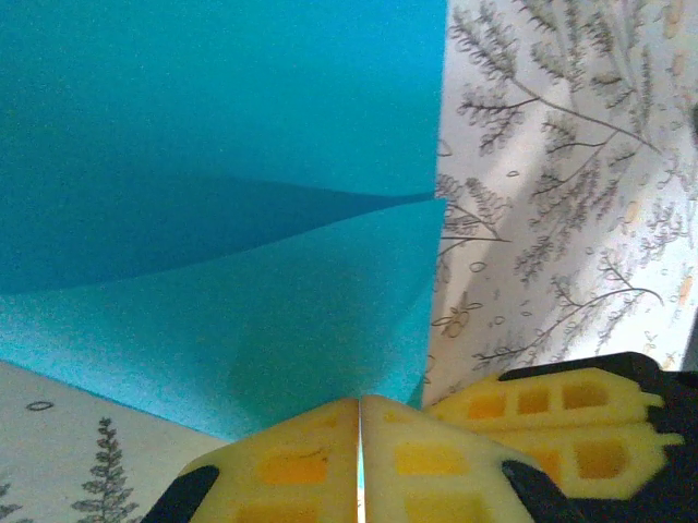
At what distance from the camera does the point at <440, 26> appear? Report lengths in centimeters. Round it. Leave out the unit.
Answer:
9
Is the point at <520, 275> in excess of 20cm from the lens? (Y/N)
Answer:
N
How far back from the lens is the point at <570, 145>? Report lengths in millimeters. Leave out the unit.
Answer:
129
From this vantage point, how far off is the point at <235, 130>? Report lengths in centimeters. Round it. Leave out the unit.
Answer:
7
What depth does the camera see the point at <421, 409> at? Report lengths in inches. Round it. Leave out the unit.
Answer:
5
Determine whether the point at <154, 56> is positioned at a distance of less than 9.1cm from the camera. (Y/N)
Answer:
Y
